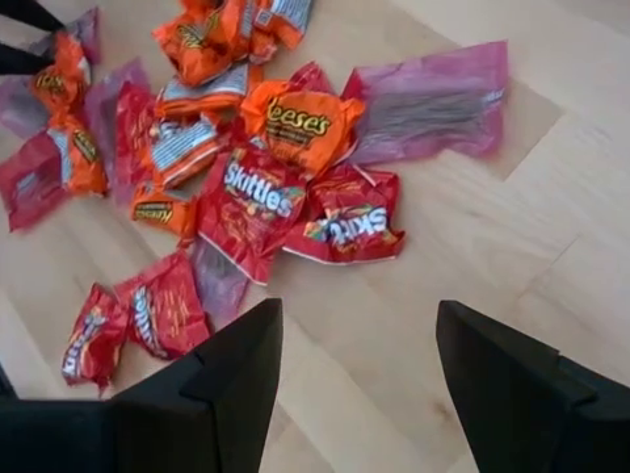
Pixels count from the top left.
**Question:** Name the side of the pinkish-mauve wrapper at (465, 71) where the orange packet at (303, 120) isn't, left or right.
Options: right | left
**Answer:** right

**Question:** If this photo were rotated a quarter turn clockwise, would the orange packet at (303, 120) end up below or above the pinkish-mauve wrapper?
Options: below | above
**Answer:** above

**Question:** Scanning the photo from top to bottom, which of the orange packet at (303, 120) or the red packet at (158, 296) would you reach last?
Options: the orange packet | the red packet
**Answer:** the red packet

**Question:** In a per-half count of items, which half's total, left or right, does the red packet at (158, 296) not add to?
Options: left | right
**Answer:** right

